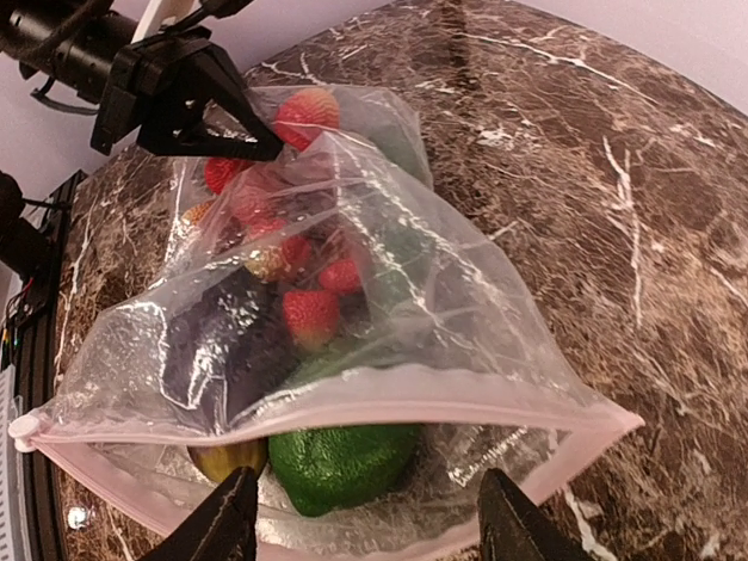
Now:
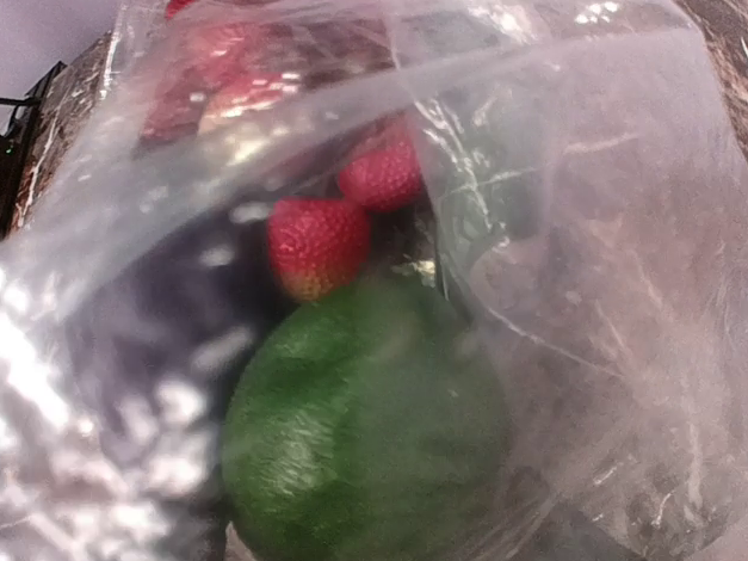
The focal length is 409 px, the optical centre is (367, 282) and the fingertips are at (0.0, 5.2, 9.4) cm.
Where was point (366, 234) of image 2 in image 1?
[337, 307]
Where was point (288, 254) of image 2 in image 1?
[294, 321]
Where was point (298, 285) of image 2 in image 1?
[301, 338]
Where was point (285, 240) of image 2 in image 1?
[292, 313]
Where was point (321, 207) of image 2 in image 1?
[310, 294]
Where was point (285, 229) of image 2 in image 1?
[292, 307]
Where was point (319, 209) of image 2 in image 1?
[309, 295]
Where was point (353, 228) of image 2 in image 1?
[329, 305]
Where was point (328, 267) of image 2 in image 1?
[317, 327]
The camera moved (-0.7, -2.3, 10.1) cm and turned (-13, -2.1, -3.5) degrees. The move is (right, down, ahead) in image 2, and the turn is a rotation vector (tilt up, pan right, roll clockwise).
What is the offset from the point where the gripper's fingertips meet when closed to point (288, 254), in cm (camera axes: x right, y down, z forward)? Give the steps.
In image 1: (294, 321)
Lens distortion: small
Without the rotation = (294, 321) rotated by (13, 2.1, 3.5) degrees = (310, 224)
Shift in y = 224 - 254 = -30 px
Pixels from centre = 224 - 282 = -58 px
Depth = (focal length * move down - pixels from centre * move ahead) / shift = (409 * (-2.3) - (-58) * 10.1) / (-30) = (-940.7 - (-585.8)) / (-30) = -354.9 / (-30) = 11.8 cm
Right of the camera = (x - centre x) * depth / focal length = (288 - 367) * 11.8 / 409 = -2.3 cm
Down from the camera = (y - centre y) * depth / focal length = (254 - 282) * 11.8 / 409 = -0.8 cm
From the fingertips = (right, down, depth) - fingertips = (-2.3, -0.8, 11.8) - (0.0, 5.2, 9.4) = (-2.3, -6.0, 2.4) cm
If I closed now, would that point be between the fingertips? no
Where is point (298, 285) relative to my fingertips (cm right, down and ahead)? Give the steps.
In image 1: (301, 338)
Lens distortion: small
Without the rotation = (301, 338) rotated by (13, 2.1, 3.5) degrees = (316, 241)
Shift in y = 241 - 285 = -44 px
Pixels from centre = 241 - 282 = -41 px
Depth = (focal length * move down - pixels from centre * move ahead) / shift = (409 * (-2.3) - (-41) * 10.1) / (-44) = (-940.7 - (-414.1)) / (-44) = -526.6 / (-44) = 12.0 cm
Right of the camera = (x - centre x) * depth / focal length = (298 - 367) * 12.0 / 409 = -2.0 cm
Down from the camera = (y - centre y) * depth / focal length = (285 - 282) * 12.0 / 409 = 0.1 cm
From the fingertips = (right, down, depth) - fingertips = (-2.0, 0.1, 12.0) - (0.0, 5.2, 9.4) = (-2.0, -5.1, 2.6) cm
If I closed now, would that point be between the fingertips? no
